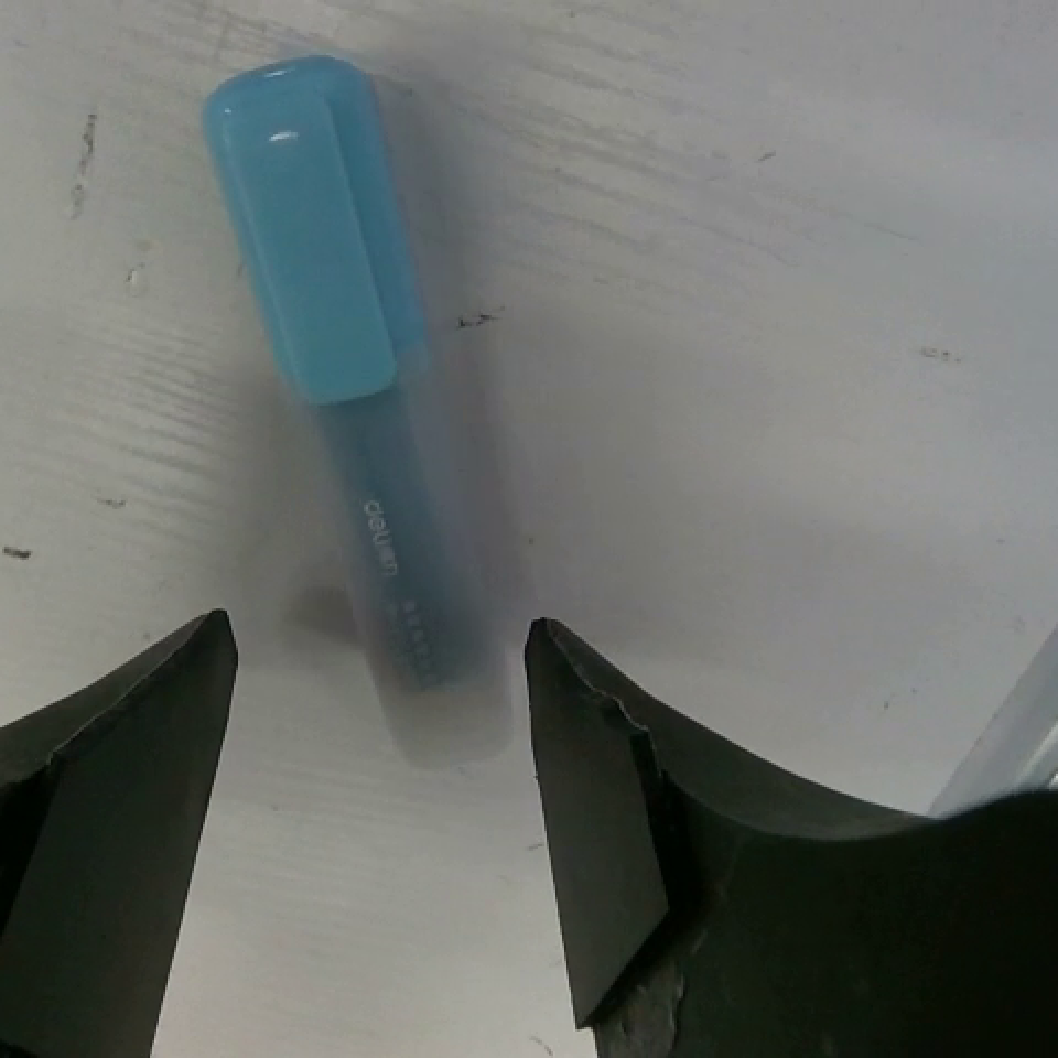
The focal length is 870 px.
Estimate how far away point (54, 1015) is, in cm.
7.9
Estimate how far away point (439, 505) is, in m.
0.141
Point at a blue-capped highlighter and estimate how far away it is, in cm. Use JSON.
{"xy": [294, 133], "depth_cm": 11.3}
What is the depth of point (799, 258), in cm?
13.4
